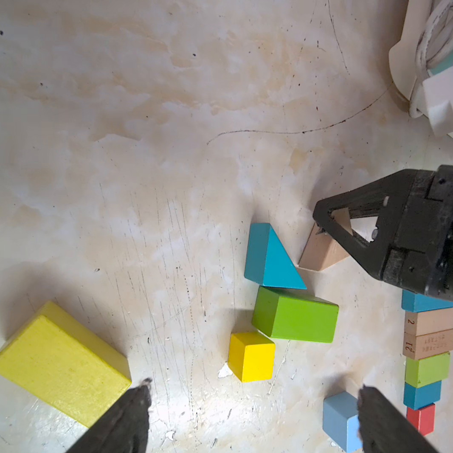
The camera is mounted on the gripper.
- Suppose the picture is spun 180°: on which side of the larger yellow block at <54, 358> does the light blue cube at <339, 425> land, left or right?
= left
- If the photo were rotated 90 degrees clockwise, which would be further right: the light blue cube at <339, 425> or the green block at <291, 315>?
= the green block
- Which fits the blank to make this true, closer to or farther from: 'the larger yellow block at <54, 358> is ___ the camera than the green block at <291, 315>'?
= closer to
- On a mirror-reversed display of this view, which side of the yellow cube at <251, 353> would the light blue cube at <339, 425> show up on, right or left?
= left
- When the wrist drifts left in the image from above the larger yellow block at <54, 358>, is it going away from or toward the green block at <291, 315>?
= away from
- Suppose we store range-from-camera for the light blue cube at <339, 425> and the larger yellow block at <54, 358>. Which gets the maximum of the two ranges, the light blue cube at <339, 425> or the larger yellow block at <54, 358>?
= the light blue cube
